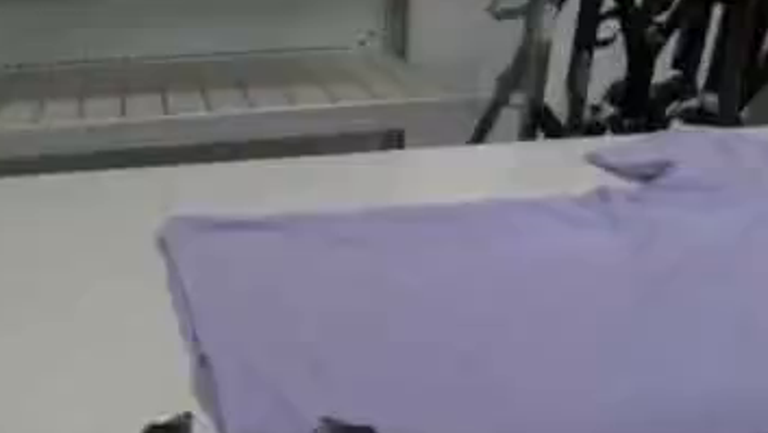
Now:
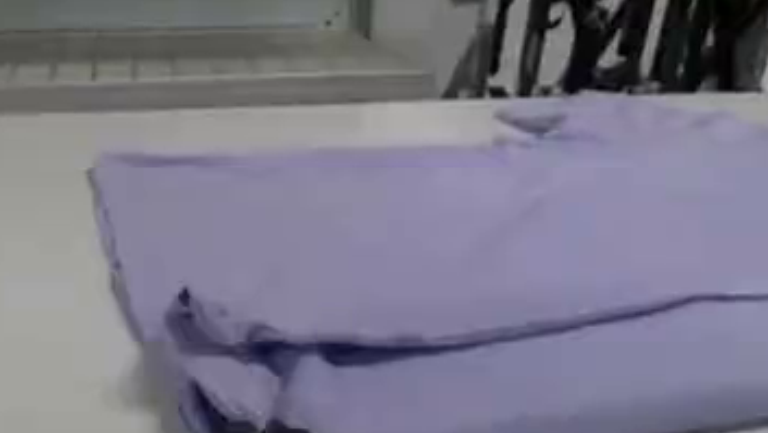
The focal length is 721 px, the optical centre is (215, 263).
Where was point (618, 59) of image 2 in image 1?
[673, 74]
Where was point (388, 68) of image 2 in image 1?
[433, 93]
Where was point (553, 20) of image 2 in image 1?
[604, 38]
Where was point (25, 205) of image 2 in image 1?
[78, 297]
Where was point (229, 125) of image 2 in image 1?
[288, 181]
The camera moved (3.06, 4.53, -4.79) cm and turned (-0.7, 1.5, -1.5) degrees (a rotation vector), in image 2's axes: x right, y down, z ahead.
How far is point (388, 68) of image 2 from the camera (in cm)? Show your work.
Same point in image 1: (433, 93)
Lens distortion: small
Without the rotation = (433, 93) rotated by (0.7, -1.5, 1.5) degrees = (418, 91)
Shift in x = 418 − 388 = 30 px
Pixels from centre = 418 − 215 = 203 px
Depth = (focal length × move right − pixels from centre × move ahead) / shift = (721 × 3.06 − 203 × (-4.79)) / 30 = (2206.26 − (-972.37)) / 30 = 3178.63 / 30 = 106.0 cm
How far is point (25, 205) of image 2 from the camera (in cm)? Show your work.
Same point in image 1: (78, 297)
Lens distortion: small
Without the rotation = (78, 297) rotated by (0.7, -1.5, 1.5) degrees = (58, 284)
Shift in y = 284 − 205 = 79 px
Pixels from centre = 284 − 263 = 21 px
Depth = (focal length × move down − pixels from centre × move ahead) / shift = (721 × 4.53 − 21 × (-4.79)) / 79 = (3266.13 − (-100.59)) / 79 = 3366.72 / 79 = 42.6 cm
